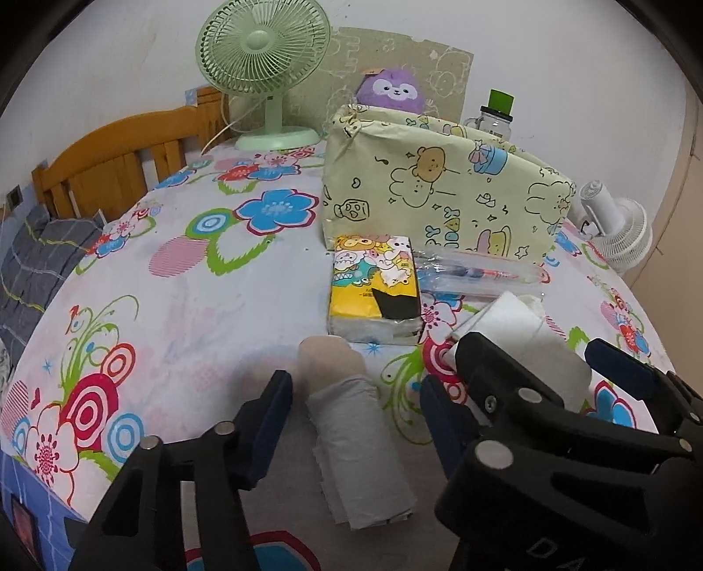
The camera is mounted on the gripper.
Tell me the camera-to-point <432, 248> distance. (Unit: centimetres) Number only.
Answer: 19.4
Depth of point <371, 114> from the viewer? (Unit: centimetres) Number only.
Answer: 23.5
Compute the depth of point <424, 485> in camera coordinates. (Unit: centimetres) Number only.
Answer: 9.6
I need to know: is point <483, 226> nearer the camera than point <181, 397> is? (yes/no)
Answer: no
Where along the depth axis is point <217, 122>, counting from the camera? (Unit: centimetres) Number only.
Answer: 45.6
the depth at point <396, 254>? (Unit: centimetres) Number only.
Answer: 16.3
